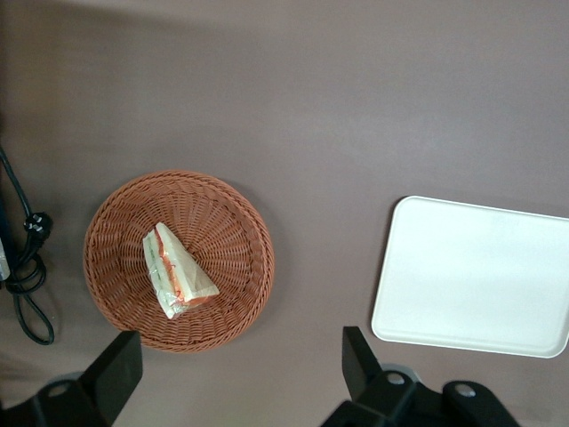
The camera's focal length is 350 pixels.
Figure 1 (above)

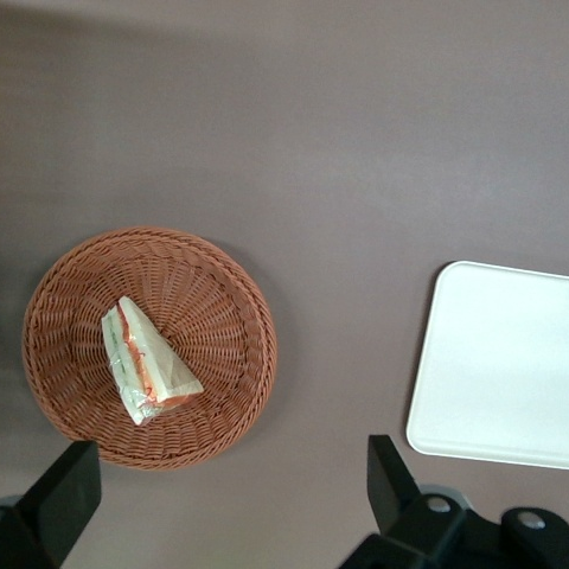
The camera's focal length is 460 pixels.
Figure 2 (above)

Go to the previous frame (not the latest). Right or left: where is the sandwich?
left

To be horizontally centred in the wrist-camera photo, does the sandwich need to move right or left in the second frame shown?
right

